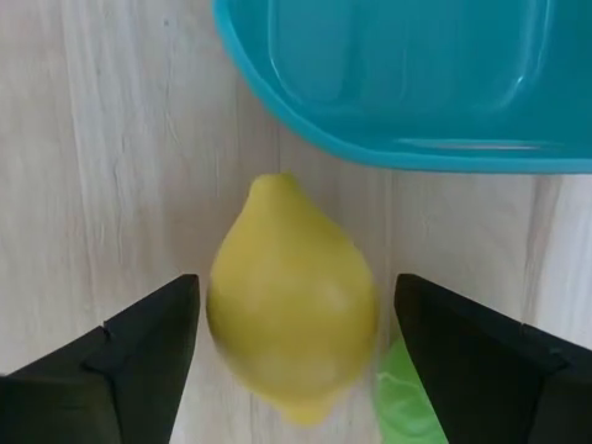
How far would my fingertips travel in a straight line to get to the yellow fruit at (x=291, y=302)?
0.5 inches
